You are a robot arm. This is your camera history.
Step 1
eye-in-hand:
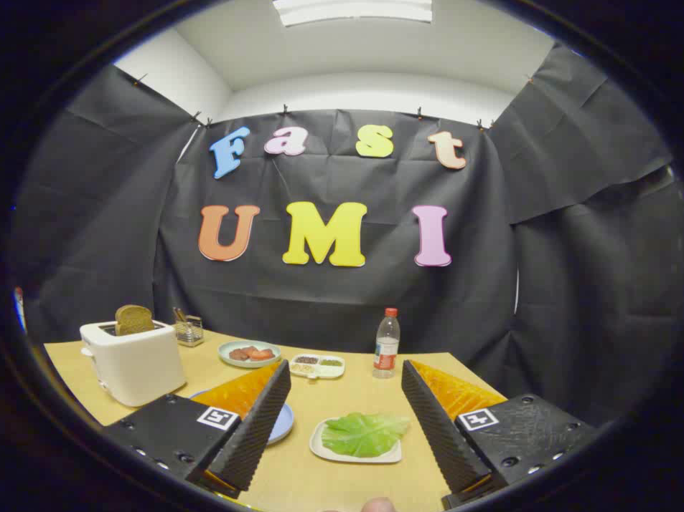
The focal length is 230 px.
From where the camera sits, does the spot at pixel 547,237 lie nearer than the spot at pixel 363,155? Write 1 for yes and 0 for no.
1
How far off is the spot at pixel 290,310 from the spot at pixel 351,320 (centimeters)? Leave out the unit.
26.3
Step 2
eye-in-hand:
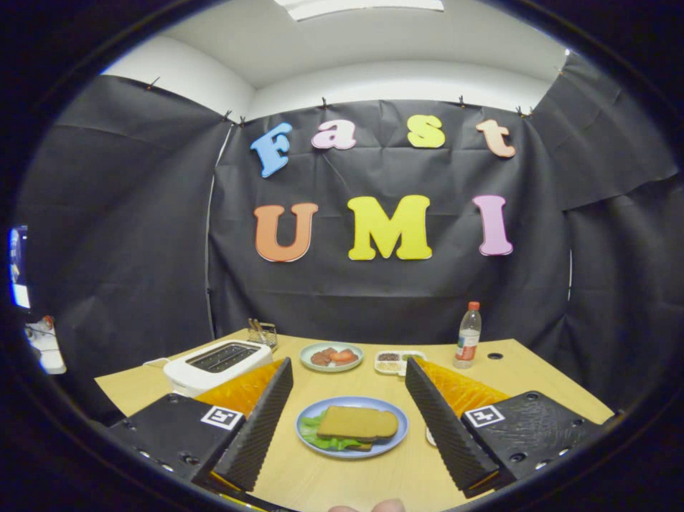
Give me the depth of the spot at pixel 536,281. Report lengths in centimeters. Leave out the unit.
74.5
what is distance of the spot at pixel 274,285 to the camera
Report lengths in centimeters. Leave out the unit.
104.4
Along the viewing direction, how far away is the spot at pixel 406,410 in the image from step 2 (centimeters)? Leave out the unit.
37.0
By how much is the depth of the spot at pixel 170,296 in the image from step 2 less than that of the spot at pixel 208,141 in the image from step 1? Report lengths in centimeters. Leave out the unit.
24.7
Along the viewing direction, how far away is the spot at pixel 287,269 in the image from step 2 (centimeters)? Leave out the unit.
104.5
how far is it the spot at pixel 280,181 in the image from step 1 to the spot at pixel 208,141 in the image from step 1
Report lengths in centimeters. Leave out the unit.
67.8
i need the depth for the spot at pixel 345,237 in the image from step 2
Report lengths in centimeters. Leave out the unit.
101.8
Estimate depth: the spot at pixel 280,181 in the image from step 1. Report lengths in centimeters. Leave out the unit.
104.5
